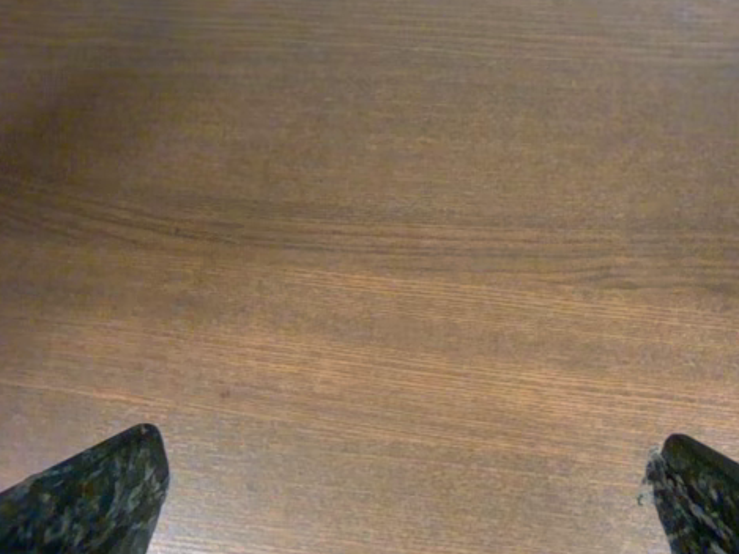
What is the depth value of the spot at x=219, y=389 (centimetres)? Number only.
32.3
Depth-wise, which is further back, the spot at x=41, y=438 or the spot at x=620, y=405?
spot at x=41, y=438
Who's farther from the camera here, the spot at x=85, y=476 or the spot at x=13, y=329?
spot at x=13, y=329
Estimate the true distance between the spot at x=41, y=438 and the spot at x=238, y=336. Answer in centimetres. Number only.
13.5
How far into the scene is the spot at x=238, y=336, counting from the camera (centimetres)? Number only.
33.3
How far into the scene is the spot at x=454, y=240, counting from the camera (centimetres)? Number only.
32.7
